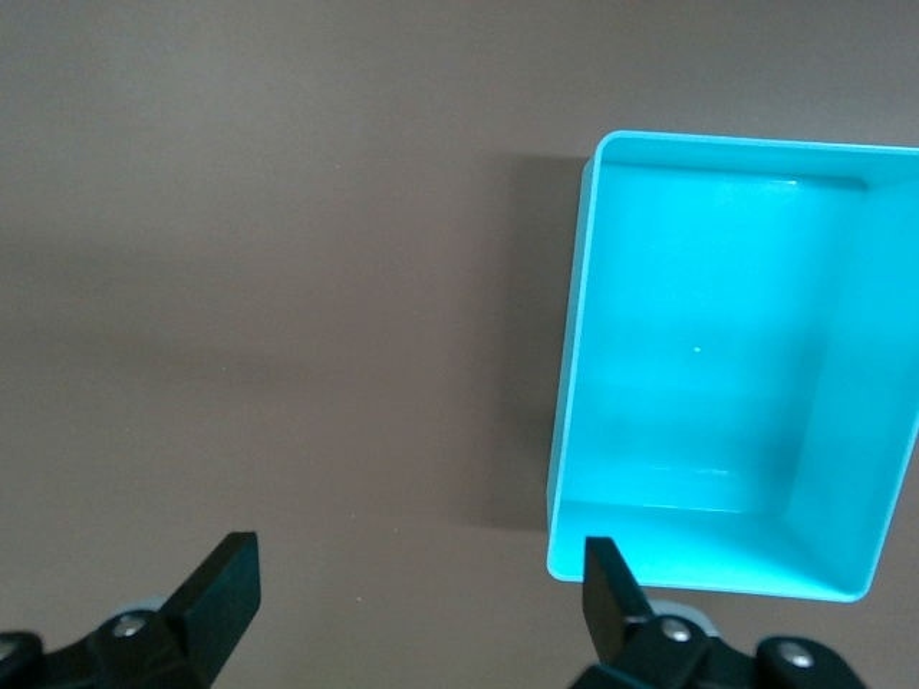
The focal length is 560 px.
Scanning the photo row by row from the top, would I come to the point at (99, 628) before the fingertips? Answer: No.
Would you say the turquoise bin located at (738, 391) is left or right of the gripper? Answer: Looks like right.
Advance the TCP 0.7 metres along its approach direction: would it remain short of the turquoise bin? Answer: no
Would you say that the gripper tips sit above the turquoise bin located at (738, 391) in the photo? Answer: No.
